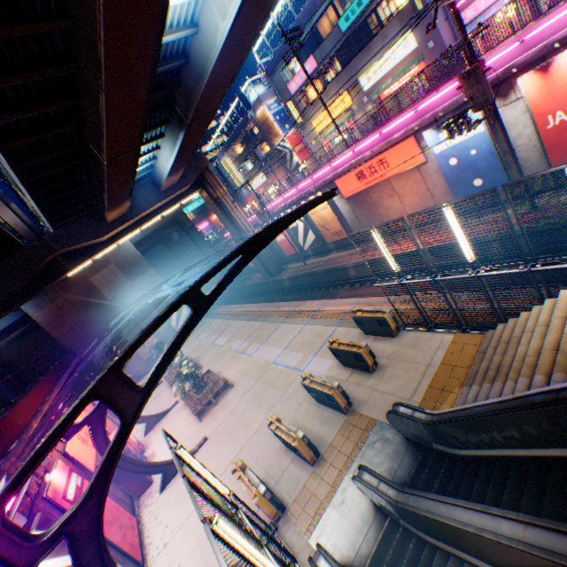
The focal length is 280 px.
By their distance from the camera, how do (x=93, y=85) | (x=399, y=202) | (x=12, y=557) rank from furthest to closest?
(x=399, y=202) → (x=93, y=85) → (x=12, y=557)

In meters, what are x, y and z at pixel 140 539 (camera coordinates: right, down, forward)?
(-5.68, 10.15, 11.26)

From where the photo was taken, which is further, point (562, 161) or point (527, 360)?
point (562, 161)

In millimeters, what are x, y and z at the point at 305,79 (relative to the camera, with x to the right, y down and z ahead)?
(2249, -21159, 29375)

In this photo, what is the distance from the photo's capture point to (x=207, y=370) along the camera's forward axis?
20406 millimetres

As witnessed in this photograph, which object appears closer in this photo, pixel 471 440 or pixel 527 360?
pixel 471 440

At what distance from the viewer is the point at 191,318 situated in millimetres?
7727

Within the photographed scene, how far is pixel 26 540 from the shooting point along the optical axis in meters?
5.68

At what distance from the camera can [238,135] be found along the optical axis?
45.3 m

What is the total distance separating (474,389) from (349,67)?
2926 centimetres

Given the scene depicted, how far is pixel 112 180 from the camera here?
1689 centimetres

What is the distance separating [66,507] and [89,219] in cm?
2100

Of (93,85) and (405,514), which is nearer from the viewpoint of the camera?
(405,514)

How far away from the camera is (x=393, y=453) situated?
823 cm

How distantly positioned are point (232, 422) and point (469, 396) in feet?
36.0

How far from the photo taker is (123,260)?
33.5 m

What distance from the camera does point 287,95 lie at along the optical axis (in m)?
32.1

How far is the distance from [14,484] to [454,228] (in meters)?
12.0

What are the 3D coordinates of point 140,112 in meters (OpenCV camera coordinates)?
(-6.23, -7.46, 12.34)

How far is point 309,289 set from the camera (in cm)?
2628

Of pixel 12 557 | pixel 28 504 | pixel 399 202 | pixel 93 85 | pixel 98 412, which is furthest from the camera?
pixel 399 202

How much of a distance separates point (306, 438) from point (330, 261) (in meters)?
18.1

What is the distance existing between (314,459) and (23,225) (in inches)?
1606
